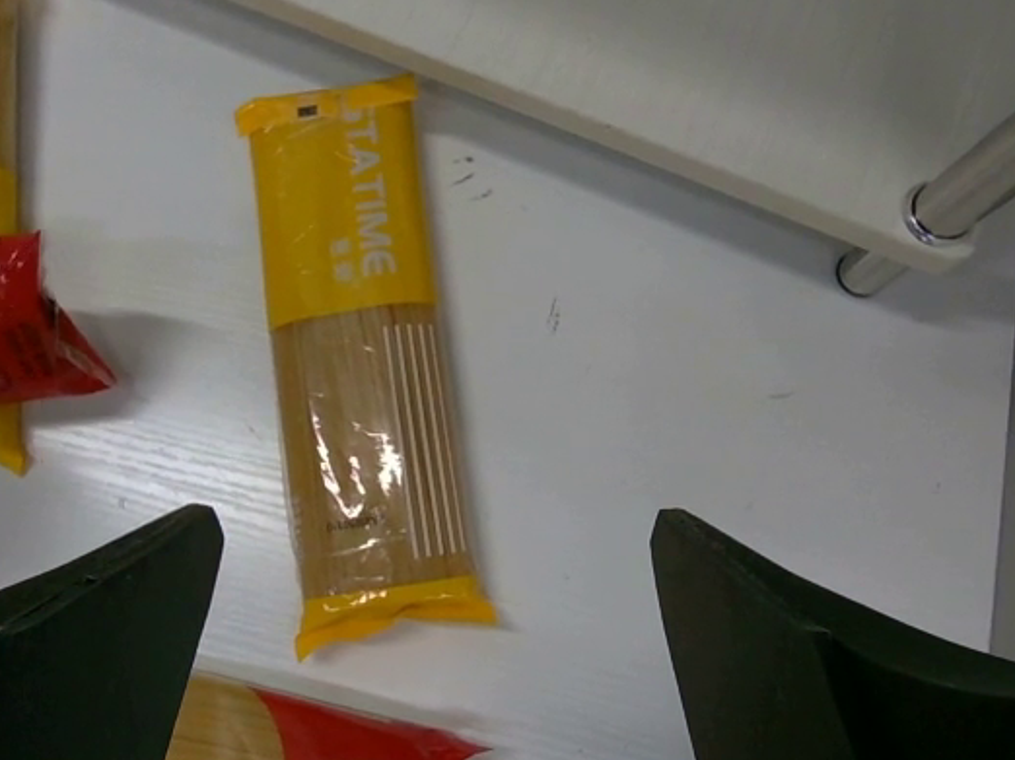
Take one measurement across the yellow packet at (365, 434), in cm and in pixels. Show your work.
Real size: about 26.3 cm
Edge pixels: (314, 91), (394, 620)
Size in pixels = sqrt((394 - 314)^2 + (620 - 91)^2) = 535 px
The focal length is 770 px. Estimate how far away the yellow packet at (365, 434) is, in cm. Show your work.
Depth = focal length * real size / size in pixels = 770 * 26.3 / 535 = 37.9 cm
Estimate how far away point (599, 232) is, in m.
0.398
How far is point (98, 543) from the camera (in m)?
0.365
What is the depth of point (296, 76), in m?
0.414
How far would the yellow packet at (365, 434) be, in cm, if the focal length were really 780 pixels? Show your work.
Depth = focal length * real size / size in pixels = 780 * 26.3 / 535 = 38.3 cm
